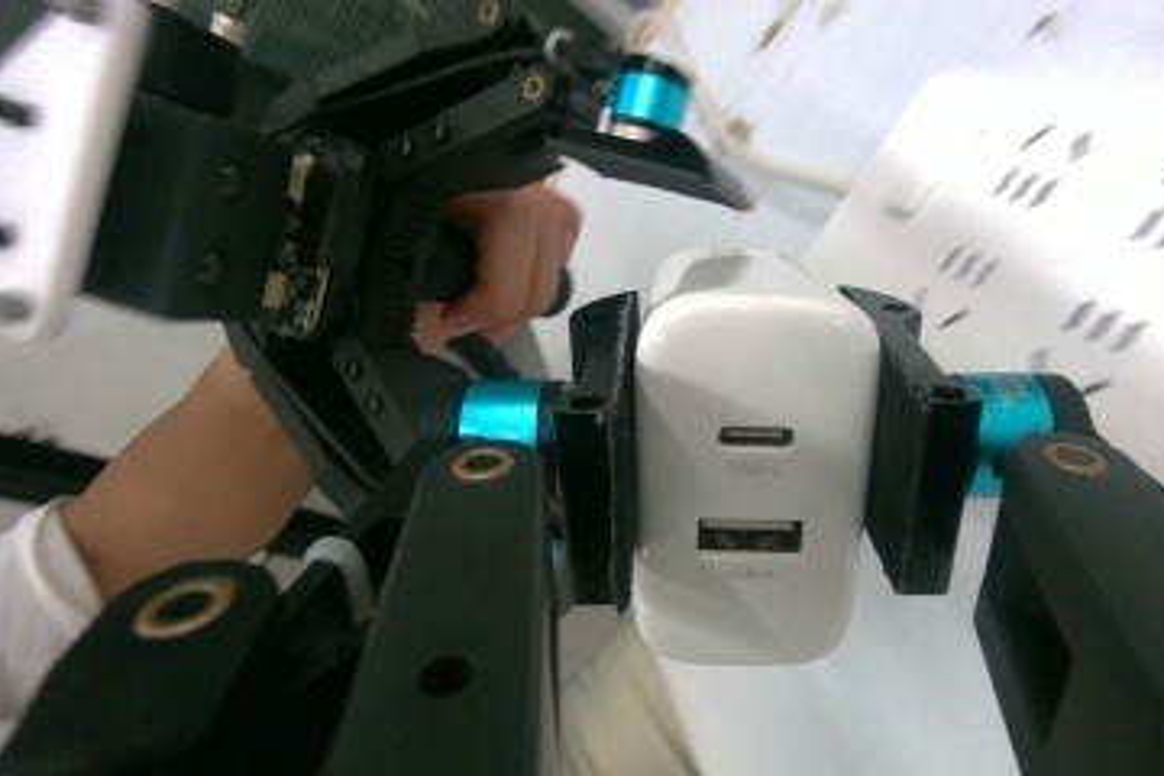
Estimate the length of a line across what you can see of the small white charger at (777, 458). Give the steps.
Actual size ≈ 3.2 cm
Edges: (640, 457), (869, 460)
Apparent size = √((869 − 640)² + (460 − 457)²) = 229 px
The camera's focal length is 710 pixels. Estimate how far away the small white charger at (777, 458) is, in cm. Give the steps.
Depth = focal length × actual size ÷ apparent size = 710 × 3.2 ÷ 229 = 9.9 cm
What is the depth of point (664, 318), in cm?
9.3
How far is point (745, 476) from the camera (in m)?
0.098
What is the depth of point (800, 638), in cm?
10.4
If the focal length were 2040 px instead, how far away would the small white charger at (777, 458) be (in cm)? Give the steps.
Depth = focal length × actual size ÷ apparent size = 2040 × 3.2 ÷ 229 = 28.5 cm
